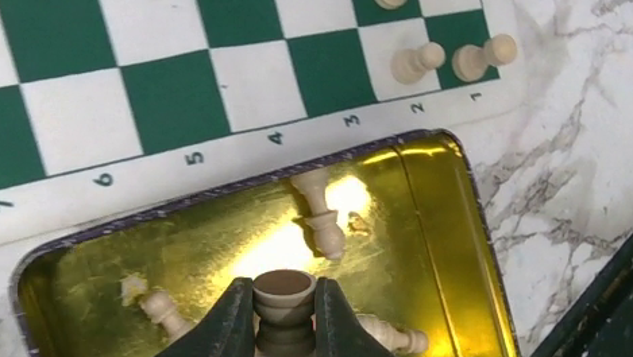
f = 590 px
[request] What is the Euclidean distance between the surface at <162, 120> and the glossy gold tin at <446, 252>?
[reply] 13.7 centimetres
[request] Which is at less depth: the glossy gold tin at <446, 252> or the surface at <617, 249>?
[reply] the glossy gold tin at <446, 252>
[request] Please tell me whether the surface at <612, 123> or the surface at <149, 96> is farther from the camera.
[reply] the surface at <612, 123>
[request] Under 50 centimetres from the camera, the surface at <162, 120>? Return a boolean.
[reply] true
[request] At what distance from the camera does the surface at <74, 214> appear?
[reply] 22.6 centimetres
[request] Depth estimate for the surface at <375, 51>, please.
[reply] 28.1 centimetres
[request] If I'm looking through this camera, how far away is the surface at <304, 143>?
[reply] 26.3 centimetres
